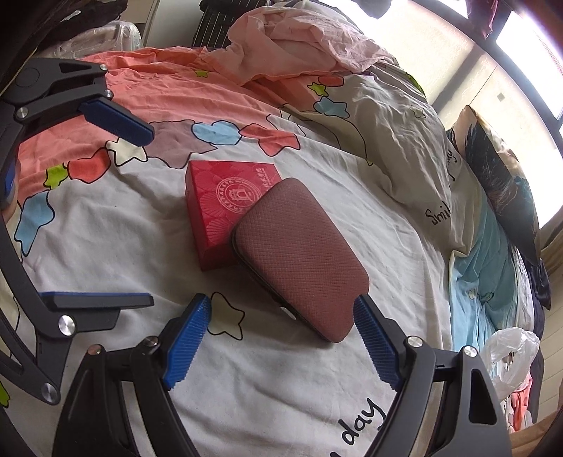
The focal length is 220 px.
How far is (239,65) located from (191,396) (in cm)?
49.7

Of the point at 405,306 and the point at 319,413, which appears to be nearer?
the point at 319,413

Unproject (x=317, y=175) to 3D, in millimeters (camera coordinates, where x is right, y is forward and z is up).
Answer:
(42, 247, 78)

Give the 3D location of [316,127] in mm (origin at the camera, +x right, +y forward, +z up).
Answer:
(60, 332, 195)

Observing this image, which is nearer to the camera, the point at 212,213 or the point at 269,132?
the point at 212,213

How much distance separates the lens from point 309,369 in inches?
4.64

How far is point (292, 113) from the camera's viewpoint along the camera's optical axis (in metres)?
0.336

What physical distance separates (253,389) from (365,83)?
1.468ft

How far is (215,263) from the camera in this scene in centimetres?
12.4

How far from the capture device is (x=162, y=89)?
0.771 feet

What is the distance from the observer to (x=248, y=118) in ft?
0.875

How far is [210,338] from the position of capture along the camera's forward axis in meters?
0.107

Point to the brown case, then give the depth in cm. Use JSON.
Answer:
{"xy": [299, 256], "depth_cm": 11.4}

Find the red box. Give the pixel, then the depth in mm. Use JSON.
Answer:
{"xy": [225, 204], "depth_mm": 123}

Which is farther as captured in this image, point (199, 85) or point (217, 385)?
point (199, 85)

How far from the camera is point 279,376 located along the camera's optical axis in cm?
10.8

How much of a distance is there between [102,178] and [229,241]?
13.8 cm

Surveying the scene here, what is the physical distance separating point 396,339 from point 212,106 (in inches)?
12.24

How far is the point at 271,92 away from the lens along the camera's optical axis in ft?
1.108
